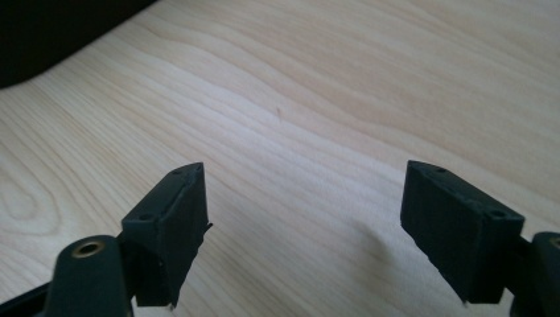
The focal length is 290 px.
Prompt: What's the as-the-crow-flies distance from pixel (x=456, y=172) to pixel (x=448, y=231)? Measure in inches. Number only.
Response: 2.8

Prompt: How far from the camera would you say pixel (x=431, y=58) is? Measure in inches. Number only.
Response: 6.7

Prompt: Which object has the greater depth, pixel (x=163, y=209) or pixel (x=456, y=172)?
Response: pixel (x=456, y=172)

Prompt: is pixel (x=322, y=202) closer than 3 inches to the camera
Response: No

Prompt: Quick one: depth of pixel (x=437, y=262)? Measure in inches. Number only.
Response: 3.1

